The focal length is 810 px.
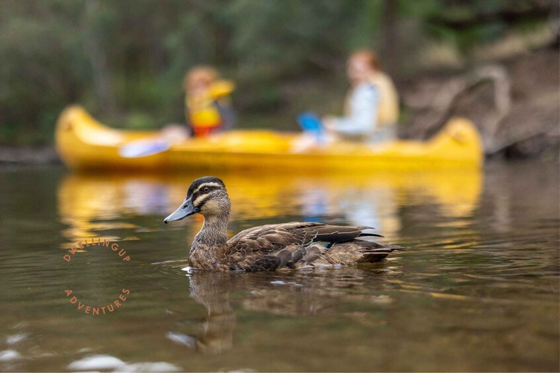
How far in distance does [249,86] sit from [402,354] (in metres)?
26.5

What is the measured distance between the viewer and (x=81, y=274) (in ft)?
18.2

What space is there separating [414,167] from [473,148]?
123 cm

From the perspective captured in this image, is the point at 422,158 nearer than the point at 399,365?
No

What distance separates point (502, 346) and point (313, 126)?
12.6 metres

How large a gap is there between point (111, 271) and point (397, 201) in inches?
212

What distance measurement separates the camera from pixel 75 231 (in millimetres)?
7934

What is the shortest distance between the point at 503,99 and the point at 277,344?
18.2 metres

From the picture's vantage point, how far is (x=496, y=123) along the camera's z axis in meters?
20.0

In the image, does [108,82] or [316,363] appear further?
[108,82]

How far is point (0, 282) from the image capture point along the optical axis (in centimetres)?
529

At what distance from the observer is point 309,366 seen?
10.7 ft

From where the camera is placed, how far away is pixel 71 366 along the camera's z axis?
337 cm

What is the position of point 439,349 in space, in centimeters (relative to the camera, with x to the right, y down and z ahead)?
(67, 69, 344)

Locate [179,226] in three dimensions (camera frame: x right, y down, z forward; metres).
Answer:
(-1.06, 0.42, 8.59)

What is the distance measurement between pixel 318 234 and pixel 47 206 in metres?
6.24

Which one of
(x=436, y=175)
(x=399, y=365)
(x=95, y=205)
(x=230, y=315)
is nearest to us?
(x=399, y=365)

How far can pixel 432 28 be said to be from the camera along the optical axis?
2297 centimetres

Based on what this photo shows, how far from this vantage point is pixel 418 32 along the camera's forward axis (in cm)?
2602

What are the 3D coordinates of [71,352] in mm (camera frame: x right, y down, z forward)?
(-922, 732, 3592)

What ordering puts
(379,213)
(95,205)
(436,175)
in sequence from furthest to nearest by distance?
(436,175)
(95,205)
(379,213)

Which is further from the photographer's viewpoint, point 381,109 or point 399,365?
point 381,109

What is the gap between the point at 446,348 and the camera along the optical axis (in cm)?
346
